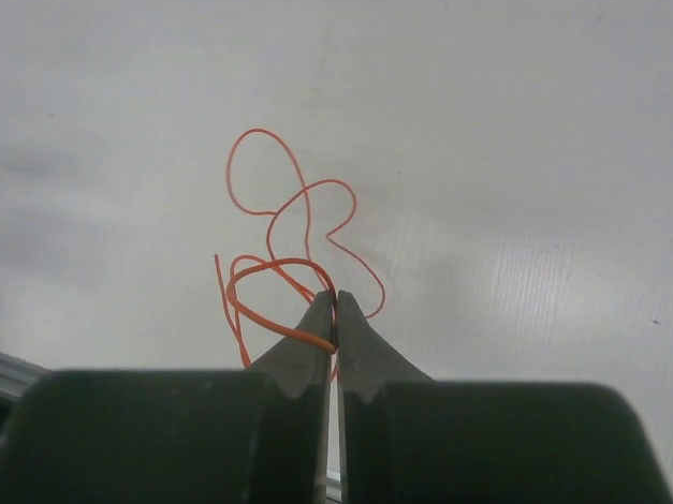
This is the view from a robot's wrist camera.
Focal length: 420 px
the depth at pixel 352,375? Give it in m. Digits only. 0.082
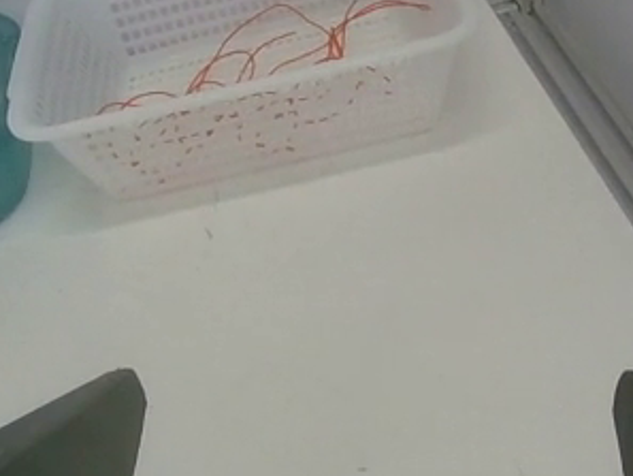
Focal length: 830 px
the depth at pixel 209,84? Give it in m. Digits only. 0.795
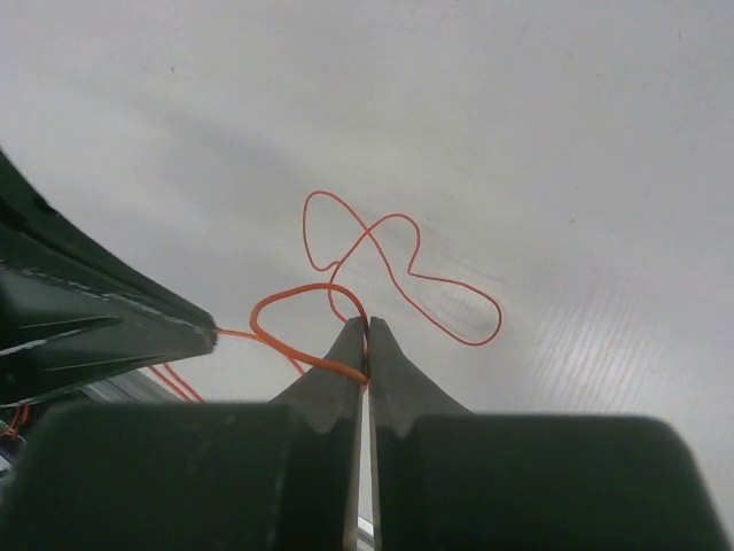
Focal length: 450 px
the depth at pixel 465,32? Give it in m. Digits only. 0.344
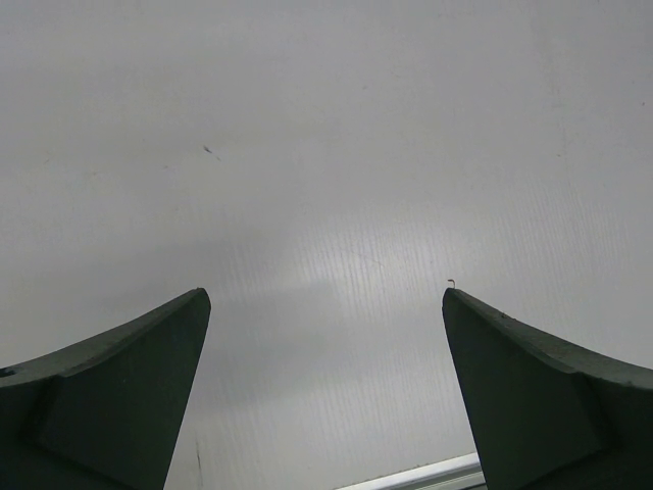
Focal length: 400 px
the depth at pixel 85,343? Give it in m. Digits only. 0.096
